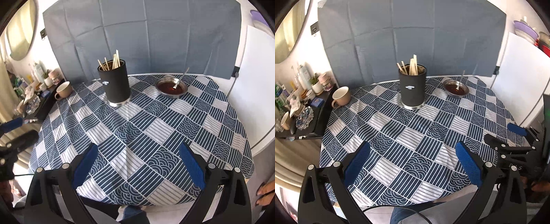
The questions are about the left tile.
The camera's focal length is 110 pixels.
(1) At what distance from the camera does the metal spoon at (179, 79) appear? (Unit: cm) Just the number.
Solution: 45.3
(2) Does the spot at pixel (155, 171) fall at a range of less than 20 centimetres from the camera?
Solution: no
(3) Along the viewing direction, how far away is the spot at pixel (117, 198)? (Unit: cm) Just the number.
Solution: 21.4
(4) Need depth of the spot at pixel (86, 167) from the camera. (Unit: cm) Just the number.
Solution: 8.1
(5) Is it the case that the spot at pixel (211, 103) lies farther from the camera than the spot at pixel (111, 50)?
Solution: no
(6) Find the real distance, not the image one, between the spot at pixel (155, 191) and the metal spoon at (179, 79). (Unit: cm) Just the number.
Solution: 45.9
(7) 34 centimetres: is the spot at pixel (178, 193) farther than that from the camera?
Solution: no
